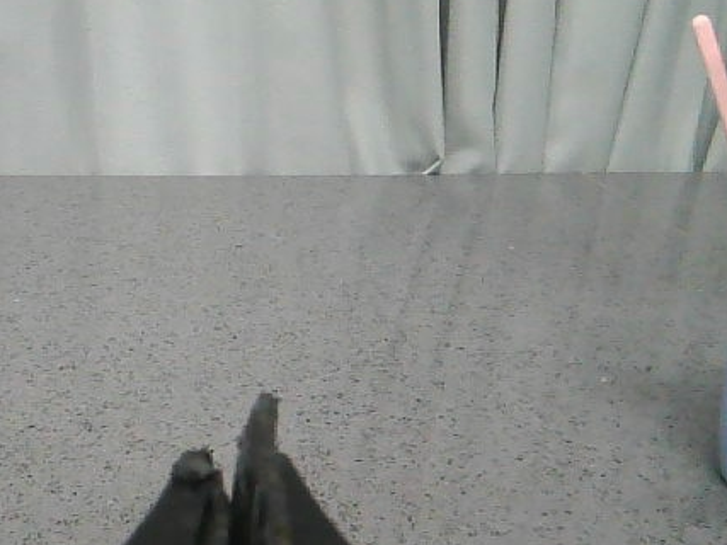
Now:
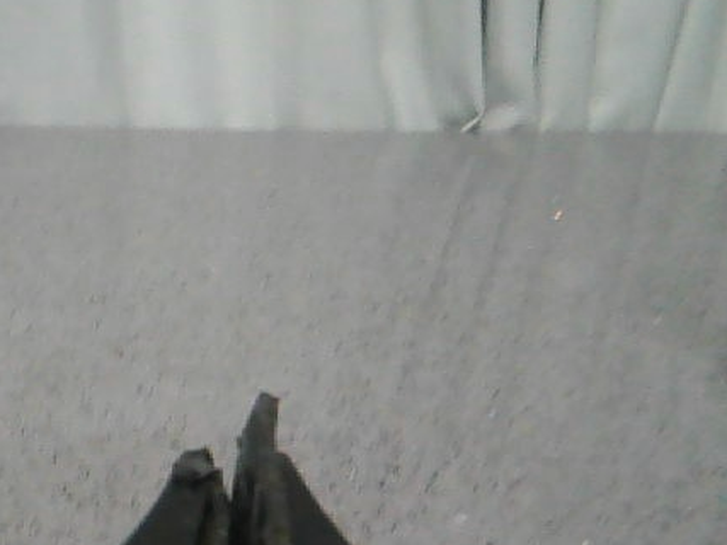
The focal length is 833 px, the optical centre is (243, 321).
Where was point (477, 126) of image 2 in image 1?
[438, 170]
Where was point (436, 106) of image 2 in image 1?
[398, 150]
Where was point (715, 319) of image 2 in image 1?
[666, 372]
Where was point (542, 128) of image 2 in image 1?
[500, 171]
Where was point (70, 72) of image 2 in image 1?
[39, 122]
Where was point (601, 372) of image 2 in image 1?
[556, 431]
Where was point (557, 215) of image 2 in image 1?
[516, 263]
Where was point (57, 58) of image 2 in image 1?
[26, 109]
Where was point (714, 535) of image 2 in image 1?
out of view
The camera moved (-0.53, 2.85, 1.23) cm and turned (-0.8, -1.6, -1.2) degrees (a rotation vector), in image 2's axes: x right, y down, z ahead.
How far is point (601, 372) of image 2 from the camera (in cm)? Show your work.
In image 1: (556, 431)
Lens distortion: small
With the camera's turn undone = (556, 431) rotated by (0.8, 1.6, 1.2) degrees = (580, 427)
Parallax in y = 427 - 372 = 55 px
Pixels from centre = 427 - 321 = 106 px
Depth = (focal length × move down - pixels from centre × move ahead) / parallax = (833 × 2.85 - 106 × 1.23) / 55 = (2374.05 - 130.38) / 55 = 2243.67 / 55 = 40.8 cm
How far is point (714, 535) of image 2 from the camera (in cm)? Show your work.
In image 1: out of view, so can't triangulate
Estimated depth ≈ 31.4 cm
